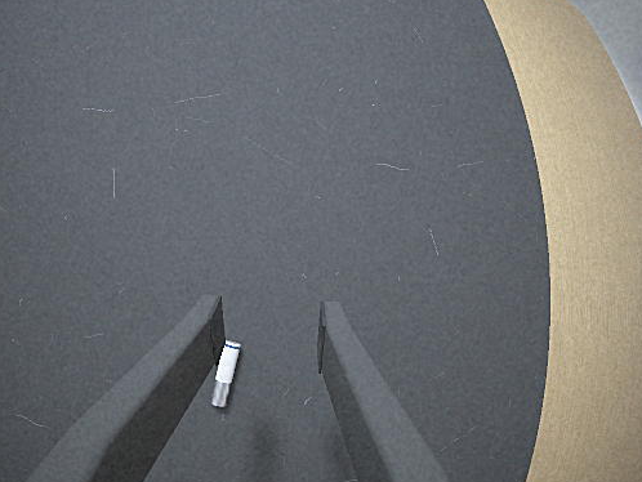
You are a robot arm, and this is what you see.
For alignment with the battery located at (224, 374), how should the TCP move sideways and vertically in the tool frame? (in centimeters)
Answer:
left: 3.7, then down: 7.0
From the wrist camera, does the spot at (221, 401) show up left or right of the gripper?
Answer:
left
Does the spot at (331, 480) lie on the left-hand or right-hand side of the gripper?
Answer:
right
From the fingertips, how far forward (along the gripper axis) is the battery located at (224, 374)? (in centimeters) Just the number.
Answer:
3.9
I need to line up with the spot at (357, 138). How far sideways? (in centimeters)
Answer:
right: 5.8
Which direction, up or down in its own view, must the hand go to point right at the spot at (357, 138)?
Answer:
up
